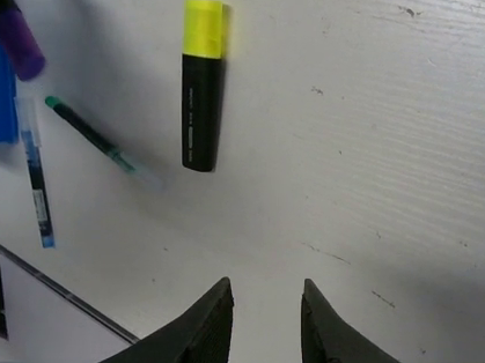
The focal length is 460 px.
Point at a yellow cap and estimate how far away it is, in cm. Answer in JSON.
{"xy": [205, 19], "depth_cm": 26.7}
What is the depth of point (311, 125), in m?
0.263
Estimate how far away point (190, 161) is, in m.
0.305
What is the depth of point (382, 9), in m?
0.226
